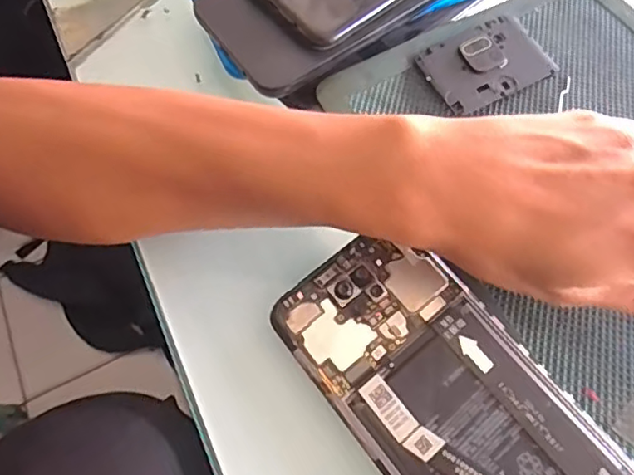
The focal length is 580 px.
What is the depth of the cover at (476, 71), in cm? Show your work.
Endpoints: (435, 92), (537, 43)
Real size ≈ 6.1 cm
Apparent size = √((537 - 435)² + (92 - 43)²) = 113 px
Depth = focal length · real size / apparent size = 580 · 6.1 / 113 = 31.3 cm
